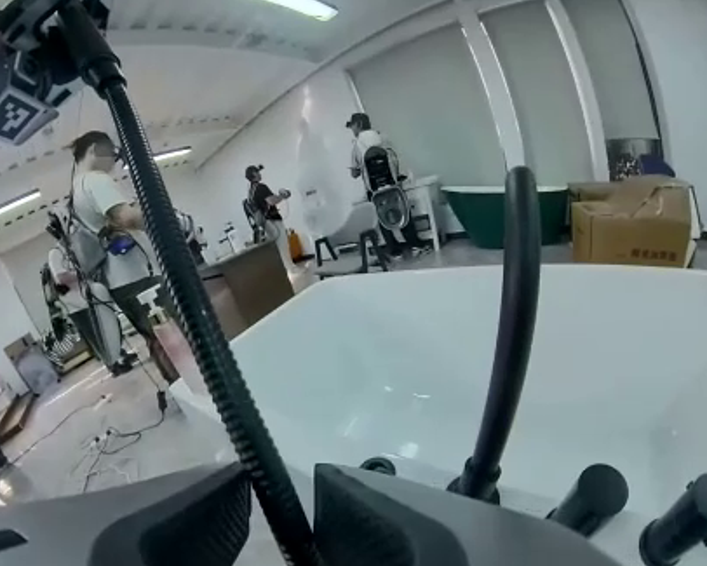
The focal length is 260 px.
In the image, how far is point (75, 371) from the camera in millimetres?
2499

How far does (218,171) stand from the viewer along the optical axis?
15.740ft

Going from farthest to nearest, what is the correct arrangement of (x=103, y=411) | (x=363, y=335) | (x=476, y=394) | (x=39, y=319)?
(x=39, y=319) > (x=103, y=411) > (x=363, y=335) > (x=476, y=394)

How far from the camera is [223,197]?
5005 millimetres

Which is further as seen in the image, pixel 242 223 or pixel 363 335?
pixel 242 223

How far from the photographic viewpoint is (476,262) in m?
2.548

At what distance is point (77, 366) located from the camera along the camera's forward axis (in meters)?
2.693

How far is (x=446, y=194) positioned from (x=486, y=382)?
7.896 ft

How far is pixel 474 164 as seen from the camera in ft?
10.304

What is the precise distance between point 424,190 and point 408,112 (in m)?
1.169

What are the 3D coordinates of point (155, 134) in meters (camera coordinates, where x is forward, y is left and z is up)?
(2.986, 2.662, 2.318)

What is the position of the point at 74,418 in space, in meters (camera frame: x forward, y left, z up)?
(1.313, 2.492, -1.160)

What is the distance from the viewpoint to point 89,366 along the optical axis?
8.318 ft

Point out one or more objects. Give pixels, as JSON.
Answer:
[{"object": "small black ring", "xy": [380, 465]}, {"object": "hose", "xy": [195, 319]}]

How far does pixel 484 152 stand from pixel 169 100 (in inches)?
151.36

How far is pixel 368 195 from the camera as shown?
2.929m

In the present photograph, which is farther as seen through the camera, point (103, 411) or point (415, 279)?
point (103, 411)

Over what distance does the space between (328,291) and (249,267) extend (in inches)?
29.06
